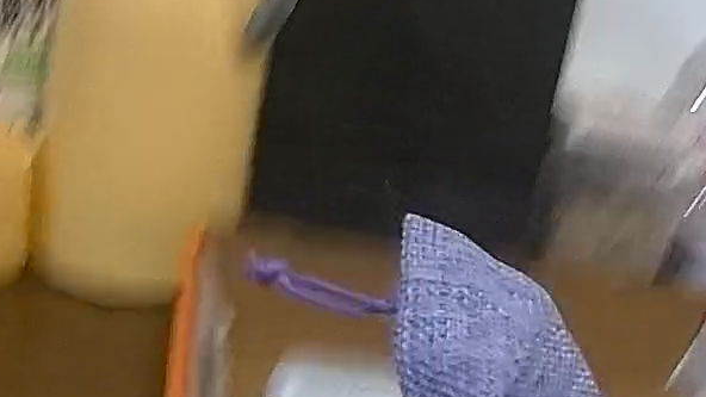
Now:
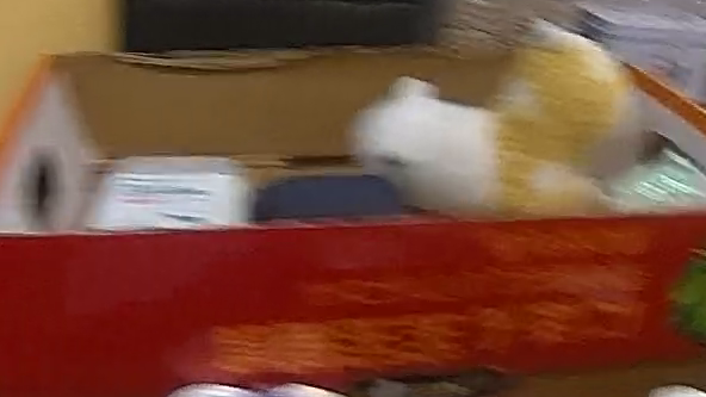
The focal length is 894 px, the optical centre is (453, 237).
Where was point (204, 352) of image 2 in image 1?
out of view
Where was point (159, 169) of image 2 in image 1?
[328, 378]
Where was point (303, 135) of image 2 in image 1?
hidden
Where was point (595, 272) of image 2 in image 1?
out of view
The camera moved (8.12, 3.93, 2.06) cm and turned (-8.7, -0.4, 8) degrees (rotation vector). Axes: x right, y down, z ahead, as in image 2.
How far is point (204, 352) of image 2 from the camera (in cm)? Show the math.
Match in image 1: out of view, so can't triangulate
Depth ~ 29.2 cm
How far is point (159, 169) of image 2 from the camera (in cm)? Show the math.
Match in image 1: (328, 378)
Lens distortion: too large to triangulate
Depth ~ 37.5 cm
